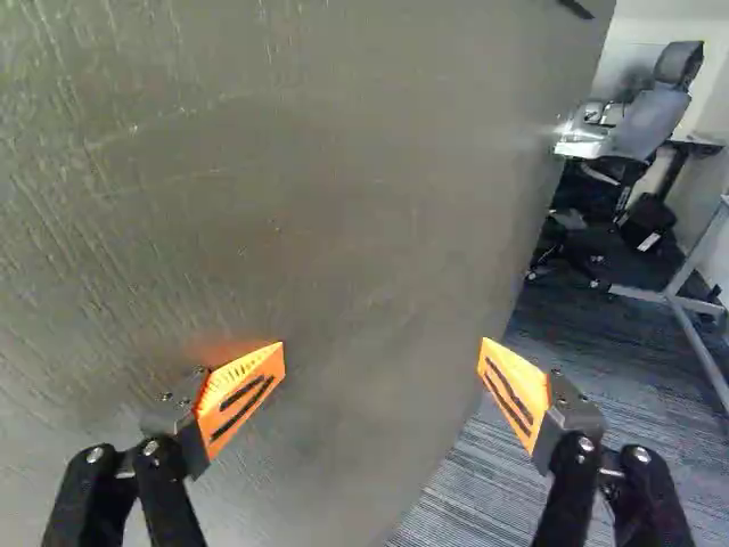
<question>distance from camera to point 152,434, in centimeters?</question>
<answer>approx. 10.1 centimeters</answer>
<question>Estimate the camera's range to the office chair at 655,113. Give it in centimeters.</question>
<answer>approx. 130.4 centimeters</answer>
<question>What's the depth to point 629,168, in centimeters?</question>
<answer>approx. 130.6 centimeters</answer>
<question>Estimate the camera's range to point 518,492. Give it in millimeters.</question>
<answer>approx. 845 millimeters</answer>
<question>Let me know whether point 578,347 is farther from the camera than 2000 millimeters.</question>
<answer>no</answer>
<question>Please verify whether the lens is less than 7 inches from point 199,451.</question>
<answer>yes</answer>
